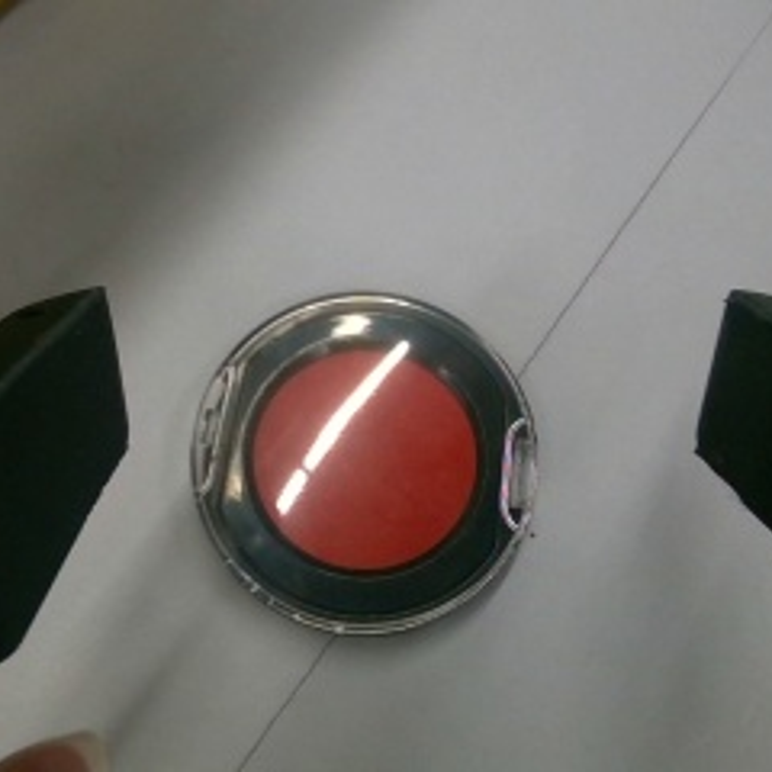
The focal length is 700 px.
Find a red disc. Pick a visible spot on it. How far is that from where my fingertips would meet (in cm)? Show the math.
Where the fingertips would meet: at (397, 356), depth ≈ 10.8 cm
Red disc: at (365, 435), depth ≈ 12.7 cm
Ahead = object depth - fingertip depth = 12.7 - 10.8 = 1.9 cm
Right of the fingertips ≈ -0.5 cm
Down from the fingertips ≈ 1.4 cm
Straight-line distance = √(ahead² + right² + down²) = √(1.9² + (-0.5)² + 1.4²) = 2.4 cm
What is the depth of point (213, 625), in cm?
12.3
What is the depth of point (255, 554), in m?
0.119
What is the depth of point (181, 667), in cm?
12.0
